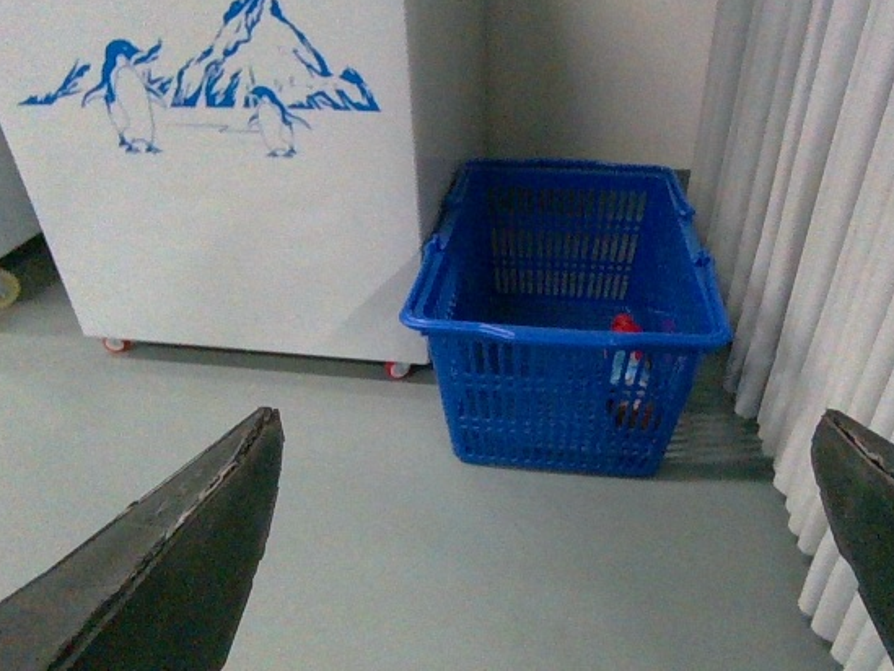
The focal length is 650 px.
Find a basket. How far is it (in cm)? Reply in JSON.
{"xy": [544, 248], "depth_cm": 105.2}
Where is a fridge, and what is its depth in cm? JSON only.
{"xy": [233, 75], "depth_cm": 70.4}
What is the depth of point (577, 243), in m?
1.04
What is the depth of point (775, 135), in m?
0.74
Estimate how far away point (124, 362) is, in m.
0.97
